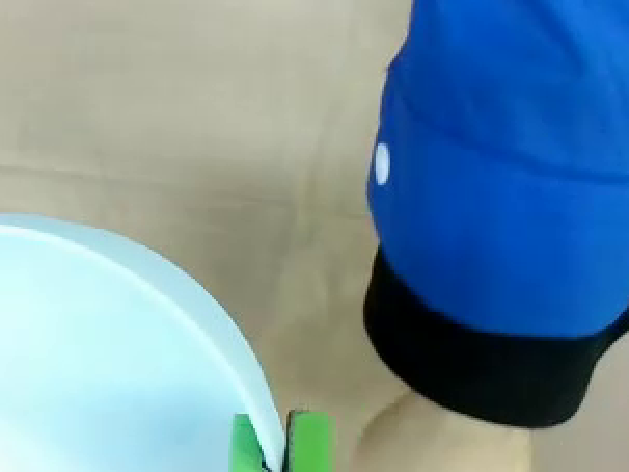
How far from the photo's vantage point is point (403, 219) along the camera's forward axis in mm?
230

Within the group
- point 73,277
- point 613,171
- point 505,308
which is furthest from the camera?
point 505,308

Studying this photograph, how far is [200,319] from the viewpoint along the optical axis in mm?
131

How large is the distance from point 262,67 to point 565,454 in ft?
0.860

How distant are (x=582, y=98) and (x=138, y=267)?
11.9cm

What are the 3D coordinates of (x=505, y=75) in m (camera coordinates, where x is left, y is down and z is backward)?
(-0.049, -0.041, -0.187)

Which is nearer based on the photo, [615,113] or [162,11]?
[615,113]

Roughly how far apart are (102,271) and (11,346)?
0.107 ft

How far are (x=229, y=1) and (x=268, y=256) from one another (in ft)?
0.445

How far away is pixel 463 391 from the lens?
242 millimetres

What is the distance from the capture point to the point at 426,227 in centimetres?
22.3

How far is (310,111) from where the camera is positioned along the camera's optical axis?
1.248 ft

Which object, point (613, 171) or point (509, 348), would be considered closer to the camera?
point (613, 171)

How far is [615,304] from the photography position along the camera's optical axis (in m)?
0.224

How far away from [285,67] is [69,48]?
0.407 ft

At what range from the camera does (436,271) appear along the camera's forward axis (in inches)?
8.98

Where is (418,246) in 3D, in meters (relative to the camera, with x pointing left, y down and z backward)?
(-0.032, 0.003, -0.229)

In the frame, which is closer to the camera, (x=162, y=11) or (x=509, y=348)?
(x=509, y=348)

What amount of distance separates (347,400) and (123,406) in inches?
9.69

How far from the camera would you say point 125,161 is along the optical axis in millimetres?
399

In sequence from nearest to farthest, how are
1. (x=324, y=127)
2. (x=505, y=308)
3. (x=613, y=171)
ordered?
(x=613, y=171) → (x=505, y=308) → (x=324, y=127)

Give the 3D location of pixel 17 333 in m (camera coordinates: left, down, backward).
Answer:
(0.062, 0.020, -0.150)

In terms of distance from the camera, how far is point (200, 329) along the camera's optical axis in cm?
13.0
